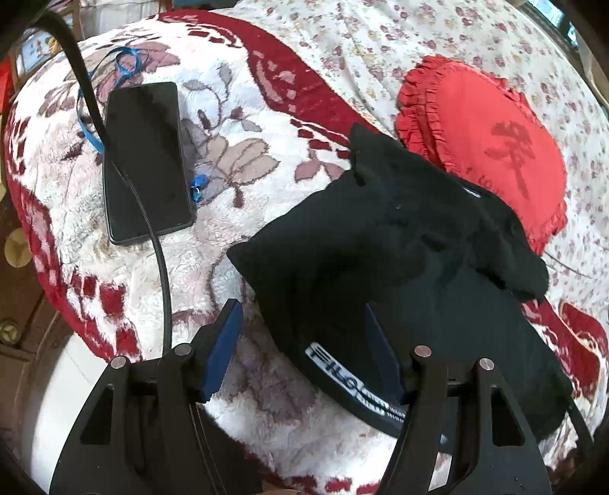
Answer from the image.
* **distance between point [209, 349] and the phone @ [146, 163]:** 16.4 centimetres.
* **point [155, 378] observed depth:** 6.2 centimetres.
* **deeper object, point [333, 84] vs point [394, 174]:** Point [333, 84].
